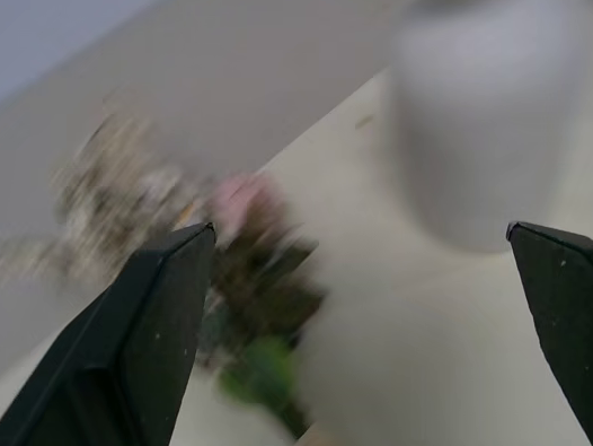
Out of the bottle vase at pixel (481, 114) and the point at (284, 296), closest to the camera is the bottle vase at pixel (481, 114).
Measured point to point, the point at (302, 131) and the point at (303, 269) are 0.126 meters apart.
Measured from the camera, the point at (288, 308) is 0.224 meters away.
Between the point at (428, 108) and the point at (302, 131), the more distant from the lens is the point at (302, 131).
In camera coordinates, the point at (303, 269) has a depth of 0.265 meters.
